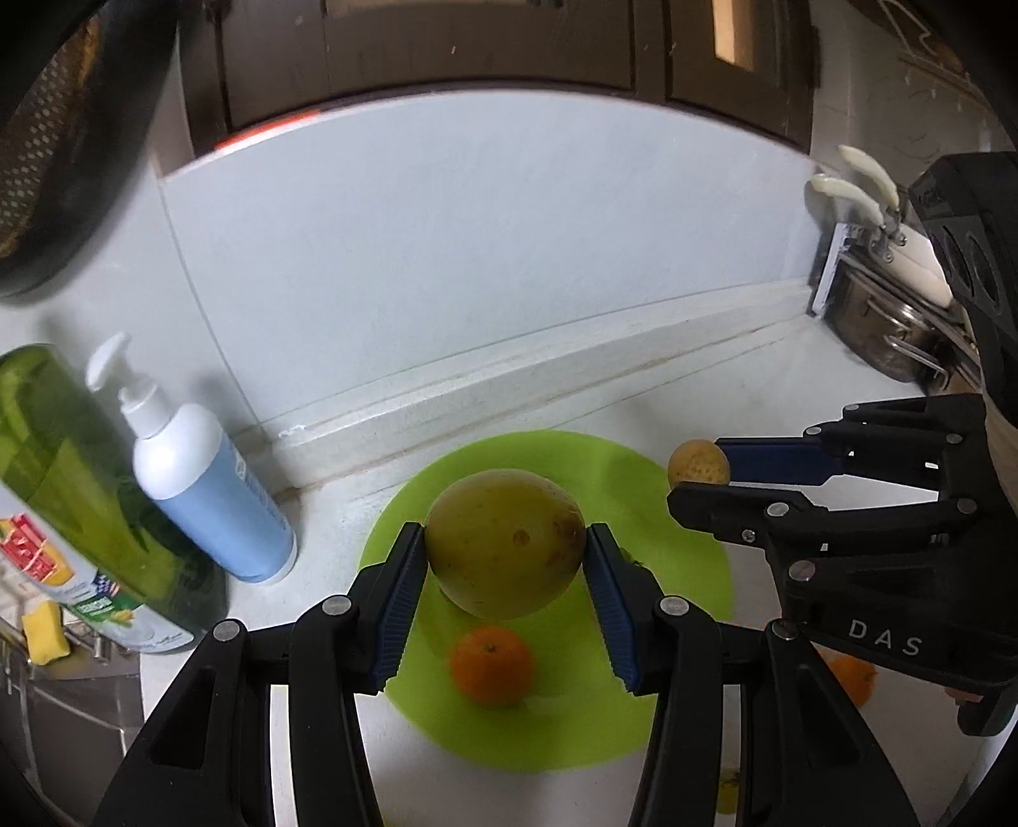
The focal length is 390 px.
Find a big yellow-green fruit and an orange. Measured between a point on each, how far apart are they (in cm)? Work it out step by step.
Big yellow-green fruit: pixel (503, 535), depth ≈ 9.8 cm
Orange: pixel (489, 661), depth ≈ 15.6 cm
Difference in the image plane ≈ 7.8 cm
Depth difference = 15.6 − 9.8 = 5.8 cm
Distance = √(difference in the image plane² + depth difference²) = √(7.8² + 5.8²) = 9.7 cm
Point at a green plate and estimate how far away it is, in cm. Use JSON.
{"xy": [578, 719], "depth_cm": 15.5}
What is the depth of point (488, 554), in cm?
9.7
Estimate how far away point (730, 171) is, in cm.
26.5
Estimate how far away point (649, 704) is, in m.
0.154
